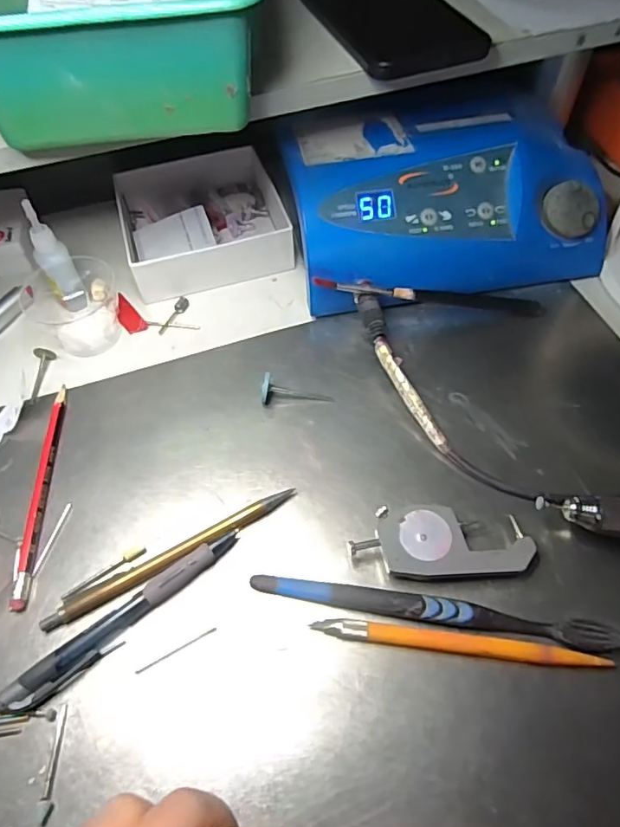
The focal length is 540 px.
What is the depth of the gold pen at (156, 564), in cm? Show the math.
Edge pixels: (40, 623), (294, 496)
True size parallel to the image plane ~ 15.6 cm
Size in the image = sqrt((294 - 40)**2 + (623 - 496)**2) = 284 px
Depth = focal length * true size / size in the image = 540 * 15.6 / 284 = 29.7 cm
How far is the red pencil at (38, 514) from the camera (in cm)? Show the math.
Edge pixels: (61, 388), (14, 613)
True size parallel to the image plane ~ 13.9 cm
Size in the image = sqrt((61 - 14)**2 + (613 - 388)**2) = 230 px
Depth = focal length * true size / size in the image = 540 * 13.9 / 230 = 32.6 cm
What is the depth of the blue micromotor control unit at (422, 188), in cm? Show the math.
Edge pixels: (297, 219), (599, 173)
True size parallel to the image plane ~ 23.5 cm
Size in the image = sqrt((599 - 297)**2 + (219 - 173)**2) = 305 px
Depth = focal length * true size / size in the image = 540 * 23.5 / 305 = 41.6 cm
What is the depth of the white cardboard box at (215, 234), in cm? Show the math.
Edge pixels: (124, 247), (286, 210)
True size parallel to the image plane ~ 13.8 cm
Size in the image = sqrt((286 - 124)**2 + (247 - 210)**2) = 166 px
Depth = focal length * true size / size in the image = 540 * 13.8 / 166 = 44.9 cm
